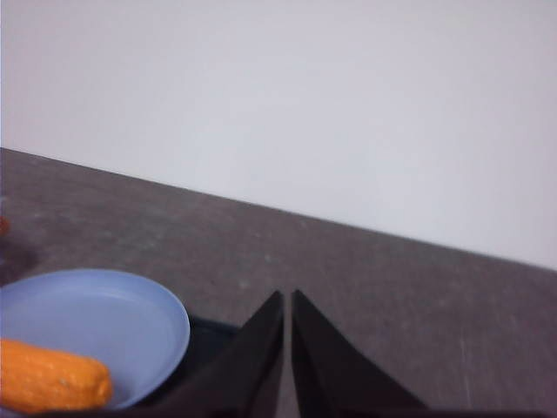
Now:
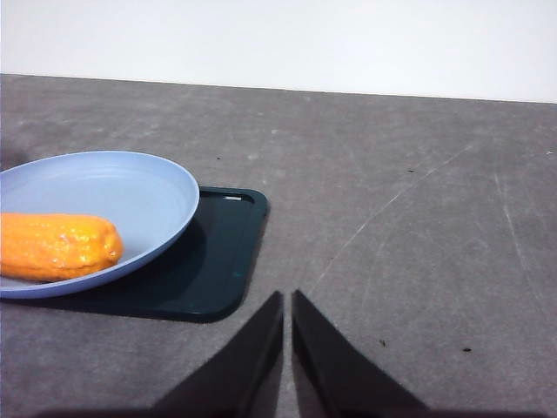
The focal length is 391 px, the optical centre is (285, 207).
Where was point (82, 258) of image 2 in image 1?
[75, 404]
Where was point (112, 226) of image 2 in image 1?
[107, 371]
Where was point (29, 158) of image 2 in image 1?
[37, 260]
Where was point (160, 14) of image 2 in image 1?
[184, 131]
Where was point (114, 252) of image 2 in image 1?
[104, 399]
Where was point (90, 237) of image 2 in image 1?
[86, 385]
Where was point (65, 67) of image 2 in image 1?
[88, 159]
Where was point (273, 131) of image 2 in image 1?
[267, 258]
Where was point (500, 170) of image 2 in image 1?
[467, 334]
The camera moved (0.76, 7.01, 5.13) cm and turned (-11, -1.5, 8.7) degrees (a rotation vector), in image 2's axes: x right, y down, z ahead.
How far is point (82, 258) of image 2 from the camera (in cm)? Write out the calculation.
Same point in image 1: (75, 404)
Lens distortion: small
With the camera's turn undone = (75, 404) rotated by (11, 1.5, -8.7) degrees = (127, 341)
Parallax in y = 341 − 258 = 83 px
Pixels from centre = 341 − 207 = 134 px
Depth = (focal length × move down − pixels from centre × move ahead) ÷ parallax = (391 × 7.01 − 134 × 5.13) ÷ 83 = (2740.91 − 687.42) ÷ 83 = 2053.49 ÷ 83 = 24.7 cm
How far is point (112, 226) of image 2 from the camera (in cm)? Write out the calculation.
Same point in image 1: (107, 371)
Lens distortion: small
With the camera's turn undone = (107, 371) rotated by (11, 1.5, -8.7) degrees = (149, 309)
Parallax in y = 309 − 226 = 83 px
Pixels from centre = 309 − 207 = 102 px
Depth = (focal length × move down − pixels from centre × move ahead) ÷ parallax = (391 × 7.01 − 102 × 5.13) ÷ 83 = (2740.91 − 523.26) ÷ 83 = 2217.65 ÷ 83 = 26.7 cm
